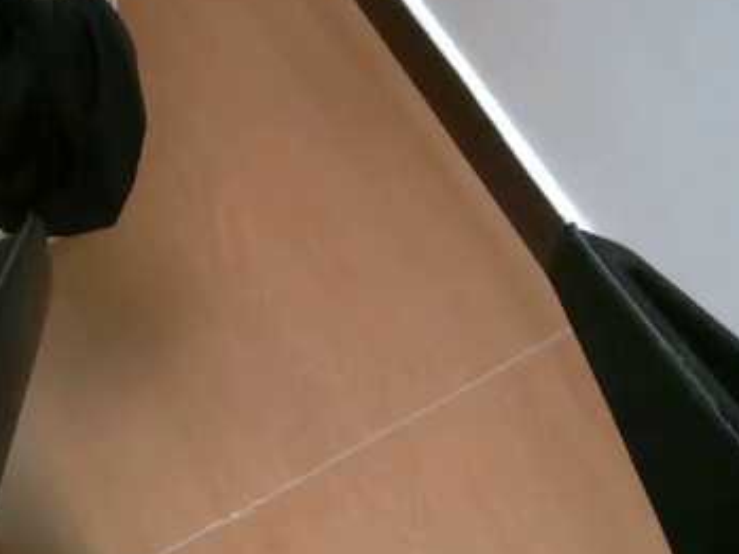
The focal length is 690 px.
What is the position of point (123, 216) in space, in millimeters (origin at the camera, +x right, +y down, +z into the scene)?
(-293, -73, 788)

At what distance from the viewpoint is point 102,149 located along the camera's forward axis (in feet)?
1.653

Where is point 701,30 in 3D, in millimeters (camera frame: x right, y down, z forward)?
(236, -178, 537)

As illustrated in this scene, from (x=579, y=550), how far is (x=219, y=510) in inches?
14.65

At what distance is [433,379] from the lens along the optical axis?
0.781 meters

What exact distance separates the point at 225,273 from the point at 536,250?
1.183 ft

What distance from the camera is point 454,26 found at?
30.96 inches

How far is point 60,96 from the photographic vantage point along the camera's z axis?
472 mm

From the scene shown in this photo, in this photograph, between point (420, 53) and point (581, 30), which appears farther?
point (420, 53)

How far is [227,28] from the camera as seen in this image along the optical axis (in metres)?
0.897

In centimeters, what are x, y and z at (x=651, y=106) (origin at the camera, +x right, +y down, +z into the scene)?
(23.0, -14.2, 61.3)

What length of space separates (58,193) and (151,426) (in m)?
0.303

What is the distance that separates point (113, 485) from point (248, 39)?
0.585 m

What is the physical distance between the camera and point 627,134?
648 mm

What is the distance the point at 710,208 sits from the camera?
2.006ft

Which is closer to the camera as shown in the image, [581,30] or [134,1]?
[581,30]

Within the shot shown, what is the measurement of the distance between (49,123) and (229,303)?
0.337 metres

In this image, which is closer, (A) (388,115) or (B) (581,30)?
(B) (581,30)

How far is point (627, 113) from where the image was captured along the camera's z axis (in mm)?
636

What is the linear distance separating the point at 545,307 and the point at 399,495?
0.272 metres

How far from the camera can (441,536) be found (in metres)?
0.724
